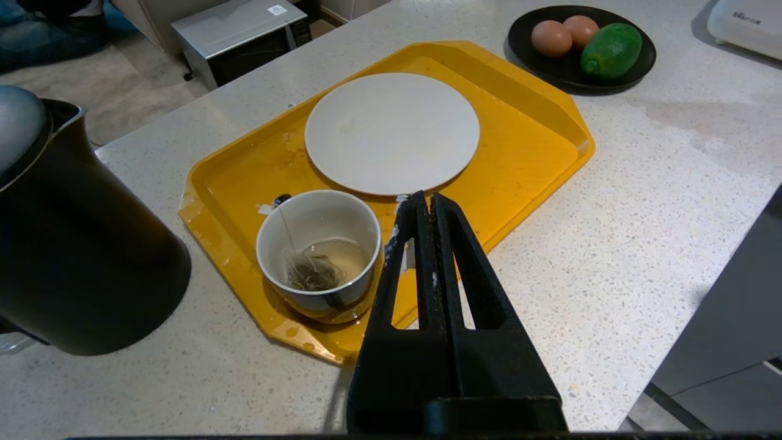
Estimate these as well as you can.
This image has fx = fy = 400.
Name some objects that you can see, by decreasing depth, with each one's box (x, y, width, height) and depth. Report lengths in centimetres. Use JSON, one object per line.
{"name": "brown egg", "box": [563, 15, 36, 35], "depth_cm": 54.9}
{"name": "brown egg", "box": [531, 20, 41, 37], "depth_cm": 54.5}
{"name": "black plate", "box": [508, 6, 148, 88], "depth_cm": 54.1}
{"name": "green avocado", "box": [580, 23, 62, 56], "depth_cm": 49.7}
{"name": "yellow tray", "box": [179, 42, 415, 322], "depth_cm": 49.0}
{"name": "white plate", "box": [305, 73, 175, 123], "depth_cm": 48.3}
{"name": "tea bag", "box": [287, 251, 58, 41], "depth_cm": 34.1}
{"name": "white mug", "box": [256, 190, 125, 133], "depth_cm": 32.9}
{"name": "black kettle", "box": [0, 85, 191, 270], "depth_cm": 28.7}

